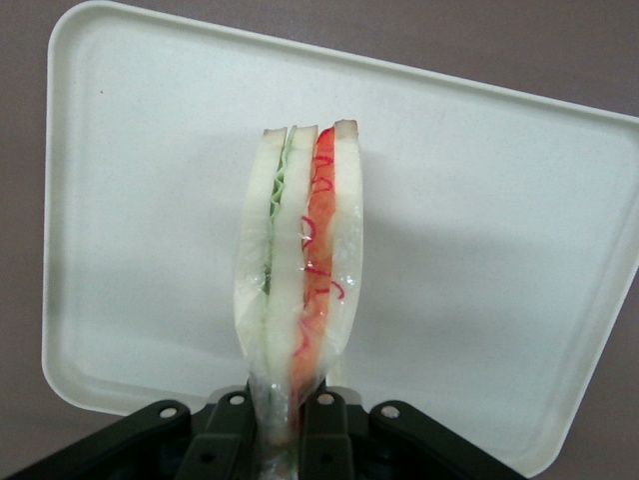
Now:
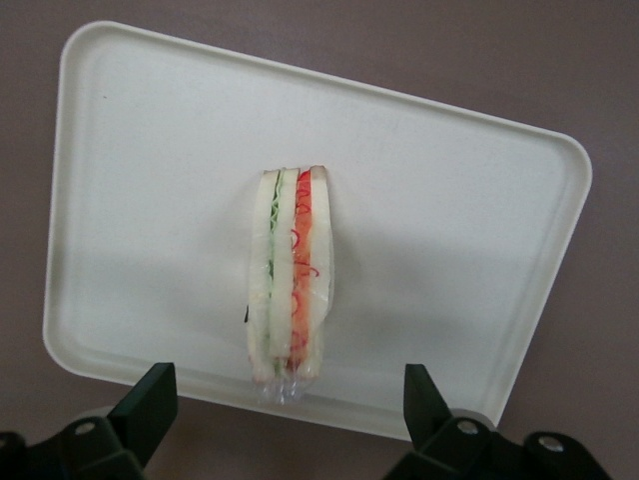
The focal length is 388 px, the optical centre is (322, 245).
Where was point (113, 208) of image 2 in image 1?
[115, 220]
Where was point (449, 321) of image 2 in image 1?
[503, 338]
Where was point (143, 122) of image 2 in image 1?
[147, 120]
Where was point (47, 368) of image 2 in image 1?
[48, 401]
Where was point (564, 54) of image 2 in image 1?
out of view
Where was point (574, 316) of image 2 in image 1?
out of view
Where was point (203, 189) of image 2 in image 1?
[218, 195]
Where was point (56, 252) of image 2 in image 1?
[53, 272]
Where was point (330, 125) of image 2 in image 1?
[366, 117]
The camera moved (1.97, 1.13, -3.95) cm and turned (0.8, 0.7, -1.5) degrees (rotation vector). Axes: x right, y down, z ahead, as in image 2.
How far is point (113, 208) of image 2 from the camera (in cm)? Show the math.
In image 1: (115, 220)
Lens distortion: small
Corrected for the turn = (115, 220) rotated by (-0.8, -0.7, 1.5) degrees = (110, 220)
Disparity in y = 220 - 208 = 12 px
Pixels from centre = 220 - 245 = -25 px
Depth = (focal length · move down - pixels from centre · move ahead) / disparity = (388 · 1.13 - (-25) · (-3.95)) / 12 = (438.44 - 98.75) / 12 = 339.69 / 12 = 28.3 cm
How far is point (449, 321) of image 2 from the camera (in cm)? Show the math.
In image 1: (503, 338)
Lens distortion: small
Corrected for the turn = (503, 338) rotated by (-0.8, -0.7, 1.5) degrees = (495, 348)
Disparity in x = 495 - 449 = 46 px
Pixels from centre = 495 - 322 = 173 px
Depth = (focal length · move right - pixels from centre · move ahead) / disparity = (388 · 1.97 - 173 · (-3.95)) / 46 = (764.36 - (-683.35)) / 46 = 1447.71 / 46 = 31.5 cm
